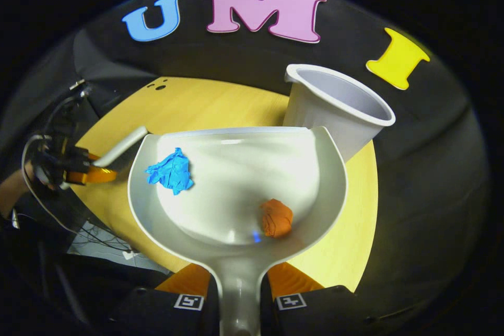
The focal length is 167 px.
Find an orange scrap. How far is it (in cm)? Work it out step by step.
Location: (276, 218)
Opposite edges: (261, 219), (293, 217)
Apparent size = sqrt((293 - 261)**2 + (219 - 217)**2) = 32 px
Actual size ~ 3.0 cm
Depth = focal length * actual size / apparent size = 167 * 3.0 / 32 = 15.7 cm
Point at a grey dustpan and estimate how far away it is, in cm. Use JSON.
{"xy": [238, 184], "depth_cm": 16.6}
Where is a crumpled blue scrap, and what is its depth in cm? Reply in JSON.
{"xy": [170, 170], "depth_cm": 16.8}
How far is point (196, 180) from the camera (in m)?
0.170
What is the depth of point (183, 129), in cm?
27.7
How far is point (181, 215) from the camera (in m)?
0.158
